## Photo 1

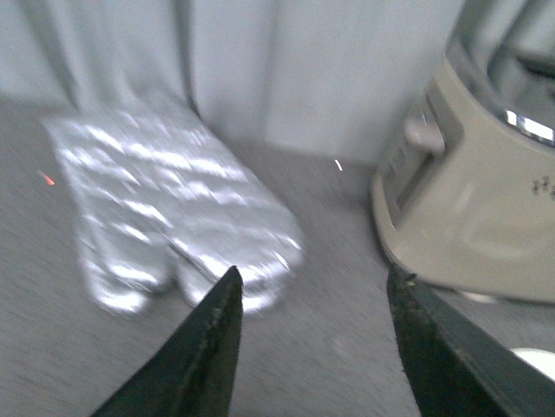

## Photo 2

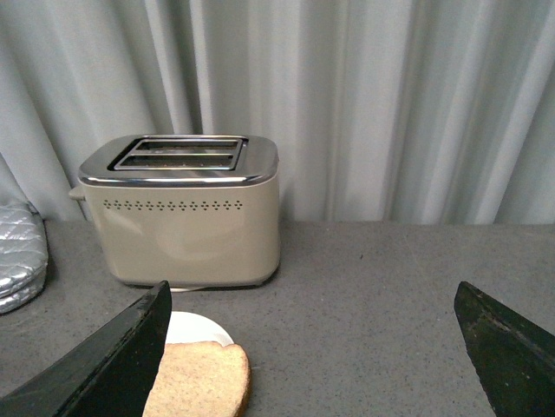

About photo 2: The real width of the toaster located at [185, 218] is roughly 23.7 cm.
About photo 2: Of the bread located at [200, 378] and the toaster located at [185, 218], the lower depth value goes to the bread.
